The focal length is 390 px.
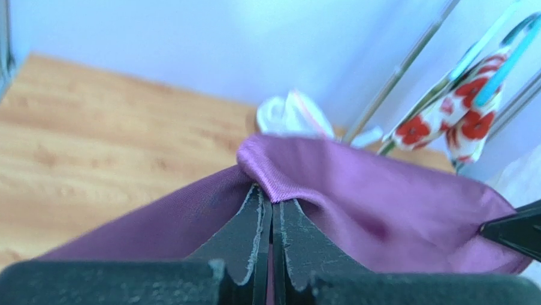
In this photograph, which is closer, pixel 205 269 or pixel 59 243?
pixel 205 269

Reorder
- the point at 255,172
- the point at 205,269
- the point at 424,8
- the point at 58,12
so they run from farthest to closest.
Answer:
the point at 424,8 > the point at 58,12 > the point at 255,172 > the point at 205,269

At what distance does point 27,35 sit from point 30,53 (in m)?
0.035

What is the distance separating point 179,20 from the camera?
776mm

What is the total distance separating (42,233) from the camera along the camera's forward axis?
0.548m

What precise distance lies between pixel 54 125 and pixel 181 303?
75.0 cm

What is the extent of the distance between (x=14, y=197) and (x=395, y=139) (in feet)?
2.011

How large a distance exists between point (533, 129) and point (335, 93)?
1.638 feet

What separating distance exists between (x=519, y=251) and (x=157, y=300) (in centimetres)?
33.8

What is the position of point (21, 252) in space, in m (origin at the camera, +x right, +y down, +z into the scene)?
(-0.332, 0.133, 0.522)

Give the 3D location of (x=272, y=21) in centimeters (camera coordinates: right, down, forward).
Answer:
(0.4, -27.0, 79.8)

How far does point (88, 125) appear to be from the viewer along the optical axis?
2.330 feet

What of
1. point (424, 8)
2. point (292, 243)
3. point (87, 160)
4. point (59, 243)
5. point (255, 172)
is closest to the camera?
point (292, 243)

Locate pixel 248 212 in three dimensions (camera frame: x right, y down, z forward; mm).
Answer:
(-6, 17, 109)

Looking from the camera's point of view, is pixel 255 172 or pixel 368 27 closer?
pixel 255 172

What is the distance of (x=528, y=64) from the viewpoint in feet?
2.975

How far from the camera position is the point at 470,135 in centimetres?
58.3

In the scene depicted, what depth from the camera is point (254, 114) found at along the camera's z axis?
0.920m

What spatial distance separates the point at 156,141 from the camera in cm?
74.7

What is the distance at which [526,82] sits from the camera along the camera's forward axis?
37.36 inches

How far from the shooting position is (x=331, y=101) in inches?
38.24

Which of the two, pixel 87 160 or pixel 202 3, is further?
pixel 202 3

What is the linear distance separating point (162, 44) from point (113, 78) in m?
0.127
